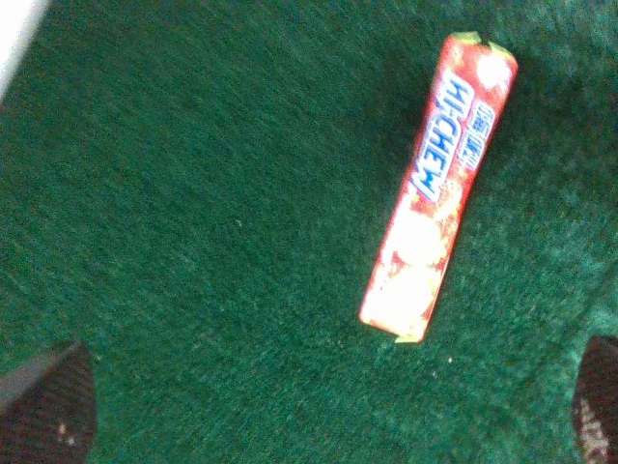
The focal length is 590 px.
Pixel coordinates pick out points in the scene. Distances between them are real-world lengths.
Find the distance between point (493, 253) and point (300, 301).
=> around 93 mm
I need the actual distance from point (181, 194) to point (145, 67), not the on-screen one.
=> around 64 mm
distance camera point (493, 253)
=> around 270 mm
How far off is point (145, 67) from whoever took this picture?
=> around 286 mm
What is the depth value of point (300, 301)?
=> around 284 mm
